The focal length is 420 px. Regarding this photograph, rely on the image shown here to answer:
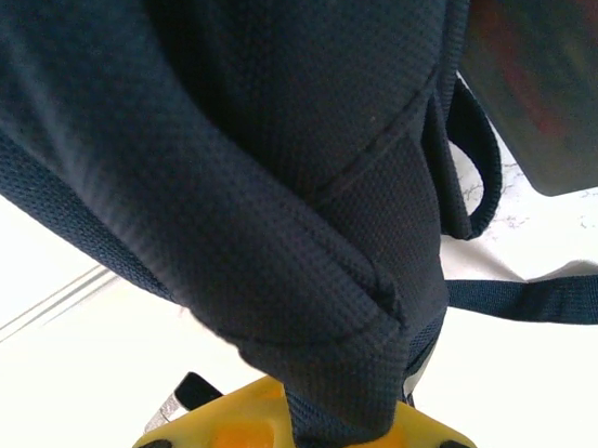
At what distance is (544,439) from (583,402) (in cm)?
10.4

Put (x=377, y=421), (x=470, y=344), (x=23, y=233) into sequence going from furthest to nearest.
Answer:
(x=23, y=233), (x=470, y=344), (x=377, y=421)

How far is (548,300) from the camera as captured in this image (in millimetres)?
221

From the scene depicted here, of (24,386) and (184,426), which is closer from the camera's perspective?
(184,426)

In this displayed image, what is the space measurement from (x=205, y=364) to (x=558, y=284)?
603 millimetres

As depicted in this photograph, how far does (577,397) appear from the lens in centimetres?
27.6

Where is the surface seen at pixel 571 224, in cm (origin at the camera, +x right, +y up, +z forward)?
(12.8, 0.0, 19.5)

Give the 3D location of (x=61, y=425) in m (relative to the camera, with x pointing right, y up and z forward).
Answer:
(-0.376, -0.320, 0.668)

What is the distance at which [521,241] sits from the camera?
221 millimetres

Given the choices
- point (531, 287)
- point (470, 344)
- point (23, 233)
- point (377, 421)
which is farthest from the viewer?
point (23, 233)

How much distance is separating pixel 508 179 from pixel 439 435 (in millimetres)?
167

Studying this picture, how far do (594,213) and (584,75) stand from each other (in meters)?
0.08

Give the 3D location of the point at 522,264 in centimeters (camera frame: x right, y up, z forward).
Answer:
(12.4, -2.2, 23.0)

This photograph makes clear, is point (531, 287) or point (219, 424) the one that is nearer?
point (219, 424)

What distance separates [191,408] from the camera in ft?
0.56

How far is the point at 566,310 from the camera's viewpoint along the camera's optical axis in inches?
8.52

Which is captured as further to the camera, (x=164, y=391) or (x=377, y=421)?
(x=164, y=391)

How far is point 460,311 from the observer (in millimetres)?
304

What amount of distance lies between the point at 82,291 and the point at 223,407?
2.446 feet

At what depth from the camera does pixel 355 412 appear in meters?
0.06

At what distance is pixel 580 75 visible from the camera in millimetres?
133

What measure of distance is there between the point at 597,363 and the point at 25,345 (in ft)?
2.60

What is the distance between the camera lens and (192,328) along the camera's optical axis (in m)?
0.72
